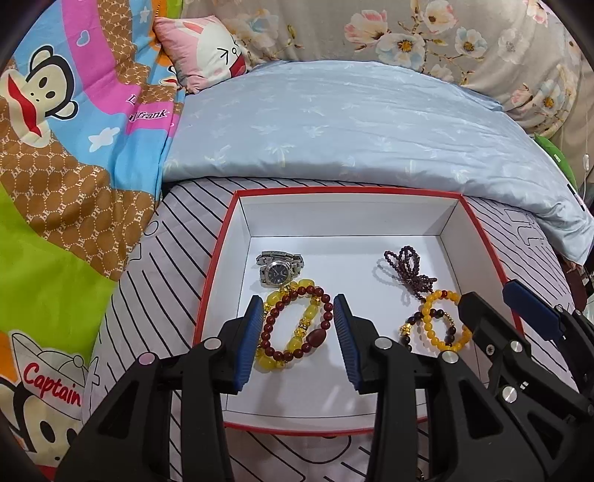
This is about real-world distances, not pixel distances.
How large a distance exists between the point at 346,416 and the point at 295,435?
2.83 inches

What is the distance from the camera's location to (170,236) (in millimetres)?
250

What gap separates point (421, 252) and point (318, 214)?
12.1cm

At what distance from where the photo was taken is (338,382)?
14.9 cm

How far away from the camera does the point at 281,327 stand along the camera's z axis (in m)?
0.18

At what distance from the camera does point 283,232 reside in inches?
9.34

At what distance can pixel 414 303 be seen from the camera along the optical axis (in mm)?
187

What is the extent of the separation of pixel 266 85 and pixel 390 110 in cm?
35.7

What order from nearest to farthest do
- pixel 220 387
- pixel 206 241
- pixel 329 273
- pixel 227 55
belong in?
pixel 220 387 < pixel 329 273 < pixel 206 241 < pixel 227 55

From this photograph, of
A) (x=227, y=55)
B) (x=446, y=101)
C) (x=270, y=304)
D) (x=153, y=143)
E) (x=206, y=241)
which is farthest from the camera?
(x=227, y=55)

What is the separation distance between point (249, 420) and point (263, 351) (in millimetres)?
60

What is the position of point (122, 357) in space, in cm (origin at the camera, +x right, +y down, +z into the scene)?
(-17.1, 11.5, 15.3)

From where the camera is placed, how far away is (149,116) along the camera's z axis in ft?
1.14

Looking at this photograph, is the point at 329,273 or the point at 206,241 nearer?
the point at 329,273

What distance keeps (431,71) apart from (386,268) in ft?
3.45

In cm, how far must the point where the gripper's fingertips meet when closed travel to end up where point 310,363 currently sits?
6.9

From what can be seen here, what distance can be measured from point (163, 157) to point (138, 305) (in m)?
0.23

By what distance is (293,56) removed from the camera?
74.4cm

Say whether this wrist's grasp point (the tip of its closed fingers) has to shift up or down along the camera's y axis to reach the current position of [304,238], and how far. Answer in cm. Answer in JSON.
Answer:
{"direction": "up", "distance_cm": 3.7}

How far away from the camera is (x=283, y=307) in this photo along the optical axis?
190 mm

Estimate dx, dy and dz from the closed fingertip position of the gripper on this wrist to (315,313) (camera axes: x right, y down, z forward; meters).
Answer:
(0.015, 0.026, 0.052)

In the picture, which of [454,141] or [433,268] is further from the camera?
[454,141]

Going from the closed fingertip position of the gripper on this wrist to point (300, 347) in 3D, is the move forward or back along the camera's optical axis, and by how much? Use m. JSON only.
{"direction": "forward", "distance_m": 0.031}

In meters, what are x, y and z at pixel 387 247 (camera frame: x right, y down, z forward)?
(0.096, 0.007, 0.229)

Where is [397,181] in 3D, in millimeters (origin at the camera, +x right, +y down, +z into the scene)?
(133, -79, 276)

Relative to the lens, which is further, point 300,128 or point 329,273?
point 300,128

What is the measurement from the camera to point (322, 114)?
14.77 inches
